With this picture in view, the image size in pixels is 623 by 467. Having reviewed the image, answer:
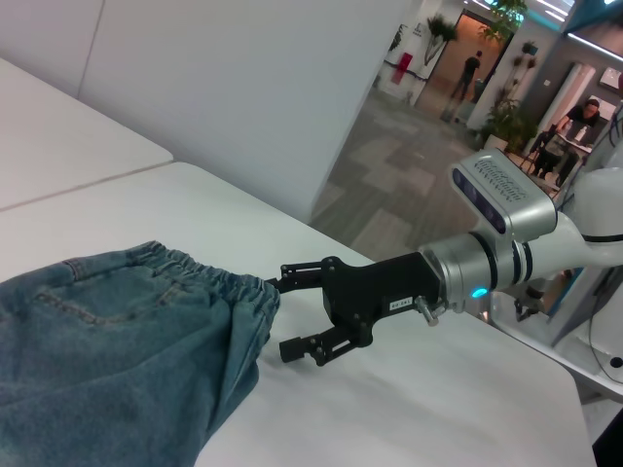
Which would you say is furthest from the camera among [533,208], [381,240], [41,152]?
[381,240]

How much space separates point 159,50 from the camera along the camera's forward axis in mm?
823

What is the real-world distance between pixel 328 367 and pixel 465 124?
5437 mm

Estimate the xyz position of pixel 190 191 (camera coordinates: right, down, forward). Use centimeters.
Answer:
(-14.3, -5.7, 74.0)

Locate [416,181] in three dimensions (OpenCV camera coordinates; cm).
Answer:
(75.0, -37.3, 400.4)

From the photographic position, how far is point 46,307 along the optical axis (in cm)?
42.0

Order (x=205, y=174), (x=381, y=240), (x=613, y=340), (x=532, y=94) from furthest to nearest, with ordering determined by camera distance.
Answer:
(x=532, y=94)
(x=381, y=240)
(x=613, y=340)
(x=205, y=174)

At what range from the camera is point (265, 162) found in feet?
2.731

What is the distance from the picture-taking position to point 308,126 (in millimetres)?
802

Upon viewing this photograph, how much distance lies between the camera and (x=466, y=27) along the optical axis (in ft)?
17.528

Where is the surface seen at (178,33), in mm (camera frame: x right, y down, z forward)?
(-171, -275, 809)

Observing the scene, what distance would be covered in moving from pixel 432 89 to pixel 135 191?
5.292m

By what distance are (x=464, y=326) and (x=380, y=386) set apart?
0.758 ft

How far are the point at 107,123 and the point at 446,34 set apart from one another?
511.6cm

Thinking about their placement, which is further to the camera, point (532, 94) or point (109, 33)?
point (532, 94)

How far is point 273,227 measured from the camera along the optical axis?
748 millimetres

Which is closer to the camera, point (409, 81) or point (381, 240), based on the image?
point (381, 240)

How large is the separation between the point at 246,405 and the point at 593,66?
544.3 centimetres

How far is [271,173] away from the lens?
83.5cm

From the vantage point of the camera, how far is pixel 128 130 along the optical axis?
2.748ft

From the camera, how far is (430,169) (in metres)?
4.461

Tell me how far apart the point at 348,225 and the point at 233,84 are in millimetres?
2000

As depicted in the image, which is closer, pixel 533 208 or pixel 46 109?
pixel 533 208
